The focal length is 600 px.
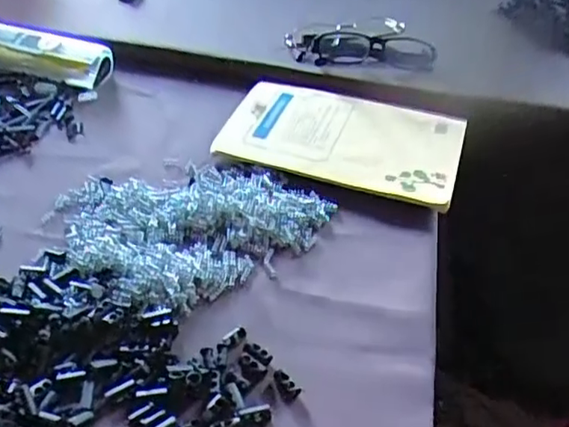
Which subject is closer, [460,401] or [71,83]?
[71,83]

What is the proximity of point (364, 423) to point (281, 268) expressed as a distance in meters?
0.129

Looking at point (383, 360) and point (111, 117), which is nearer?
point (383, 360)

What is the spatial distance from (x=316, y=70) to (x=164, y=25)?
441 millimetres

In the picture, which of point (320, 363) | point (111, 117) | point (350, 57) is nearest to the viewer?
point (320, 363)

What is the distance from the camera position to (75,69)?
619 mm

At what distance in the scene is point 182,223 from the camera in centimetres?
46.0

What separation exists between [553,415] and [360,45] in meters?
0.535

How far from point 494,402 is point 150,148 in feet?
1.781

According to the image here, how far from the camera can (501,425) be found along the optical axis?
785 mm

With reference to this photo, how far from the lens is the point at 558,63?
2.176 ft

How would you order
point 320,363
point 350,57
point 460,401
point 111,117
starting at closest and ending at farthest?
1. point 320,363
2. point 111,117
3. point 350,57
4. point 460,401

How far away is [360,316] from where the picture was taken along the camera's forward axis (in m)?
0.414

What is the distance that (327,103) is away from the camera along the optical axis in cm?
58.1

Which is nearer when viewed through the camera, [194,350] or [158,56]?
[194,350]

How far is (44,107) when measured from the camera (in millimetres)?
569

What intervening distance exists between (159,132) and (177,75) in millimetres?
110

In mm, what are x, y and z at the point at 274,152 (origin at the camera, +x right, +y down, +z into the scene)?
(-9, -54, 525)

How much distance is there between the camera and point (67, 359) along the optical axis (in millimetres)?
368

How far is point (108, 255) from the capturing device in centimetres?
42.5

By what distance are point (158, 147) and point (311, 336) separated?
24.6cm

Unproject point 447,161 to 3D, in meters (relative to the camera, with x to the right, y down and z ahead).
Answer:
(0.142, -0.045, 0.520)

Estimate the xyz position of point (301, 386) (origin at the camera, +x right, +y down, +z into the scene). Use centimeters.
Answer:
(1.0, 10.5, 36.6)
